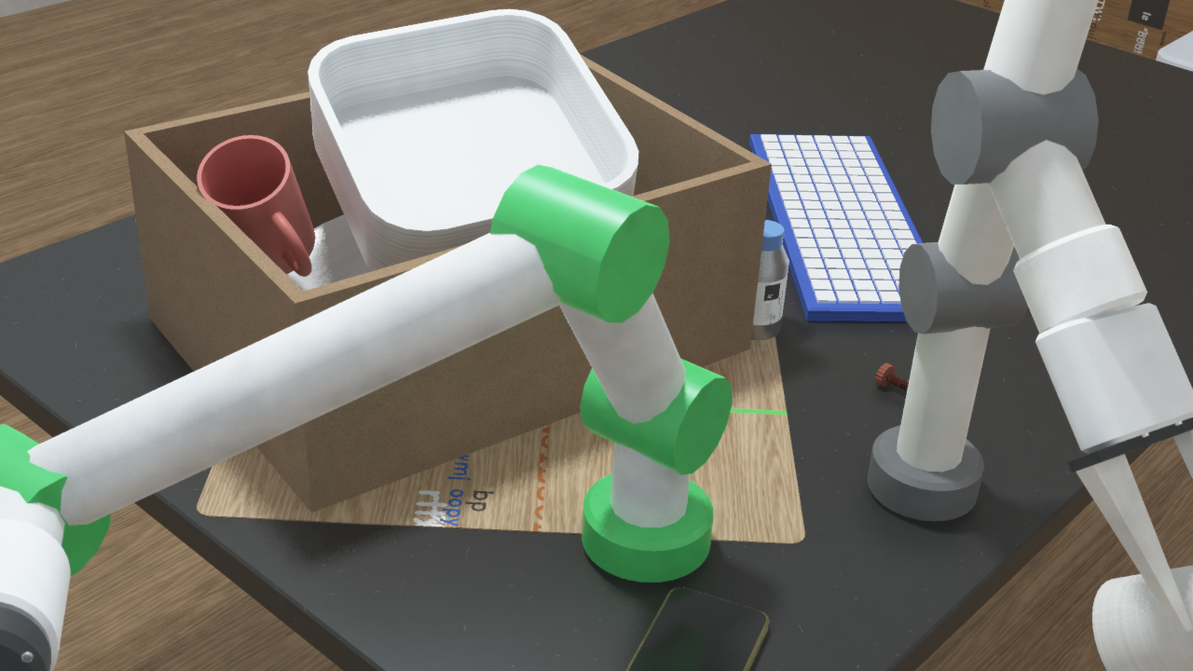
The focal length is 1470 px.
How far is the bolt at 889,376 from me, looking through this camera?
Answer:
about 118.0 cm
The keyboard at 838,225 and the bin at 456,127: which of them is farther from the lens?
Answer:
the keyboard
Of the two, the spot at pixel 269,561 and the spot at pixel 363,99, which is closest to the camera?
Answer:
the spot at pixel 269,561
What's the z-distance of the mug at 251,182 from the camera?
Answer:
about 111.5 cm
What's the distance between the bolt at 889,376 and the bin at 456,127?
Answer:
about 40.3 cm
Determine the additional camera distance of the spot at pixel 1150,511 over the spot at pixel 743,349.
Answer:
about 91.5 cm
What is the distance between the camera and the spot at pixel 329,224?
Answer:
about 120.2 cm
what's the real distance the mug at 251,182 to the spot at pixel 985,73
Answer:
about 58.0 cm
